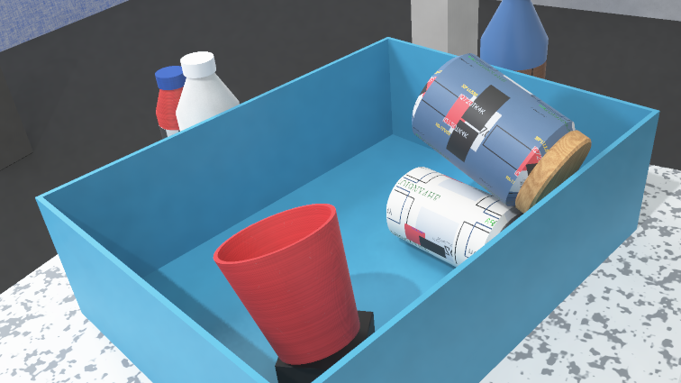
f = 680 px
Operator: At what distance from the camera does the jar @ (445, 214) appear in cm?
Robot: The range from the camera to the jar @ (445, 214) is 55.9 cm.
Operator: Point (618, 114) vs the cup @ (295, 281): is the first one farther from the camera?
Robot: yep
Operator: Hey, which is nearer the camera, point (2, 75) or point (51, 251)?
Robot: Looking at point (2, 75) and point (51, 251), what sits nearer the lens is point (51, 251).
